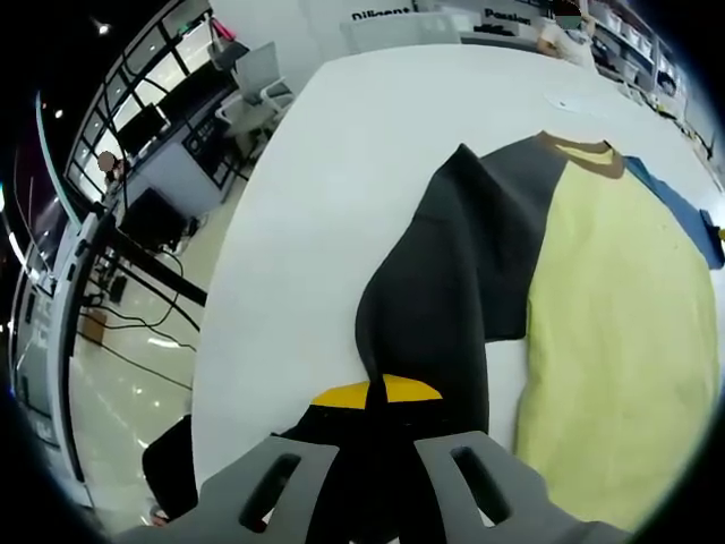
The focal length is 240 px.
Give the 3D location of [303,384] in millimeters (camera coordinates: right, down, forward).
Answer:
(-40, 69, 133)

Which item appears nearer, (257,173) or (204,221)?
(257,173)

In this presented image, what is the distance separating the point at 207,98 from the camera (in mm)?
1234

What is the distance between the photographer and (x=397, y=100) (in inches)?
11.02

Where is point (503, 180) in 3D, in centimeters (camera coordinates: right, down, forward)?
(10.4, -7.0, 15.4)

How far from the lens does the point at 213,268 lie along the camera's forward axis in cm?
132.6

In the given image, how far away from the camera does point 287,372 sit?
13.8 cm

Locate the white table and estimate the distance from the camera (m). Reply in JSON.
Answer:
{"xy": [340, 170], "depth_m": 0.219}

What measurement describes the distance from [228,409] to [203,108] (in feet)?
6.805

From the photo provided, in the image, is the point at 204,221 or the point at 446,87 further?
the point at 204,221

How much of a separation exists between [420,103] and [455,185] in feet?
0.651

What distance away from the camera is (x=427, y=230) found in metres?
0.147

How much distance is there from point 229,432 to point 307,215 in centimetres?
18.8

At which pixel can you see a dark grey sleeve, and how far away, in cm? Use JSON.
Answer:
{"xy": [453, 283], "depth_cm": 12.7}

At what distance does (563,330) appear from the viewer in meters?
0.104

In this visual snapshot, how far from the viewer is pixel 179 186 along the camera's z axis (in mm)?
1337

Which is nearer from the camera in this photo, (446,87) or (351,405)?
(351,405)

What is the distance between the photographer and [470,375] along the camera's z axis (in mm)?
103

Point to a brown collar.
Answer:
[583,153]

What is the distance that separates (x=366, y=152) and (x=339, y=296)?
0.509 ft
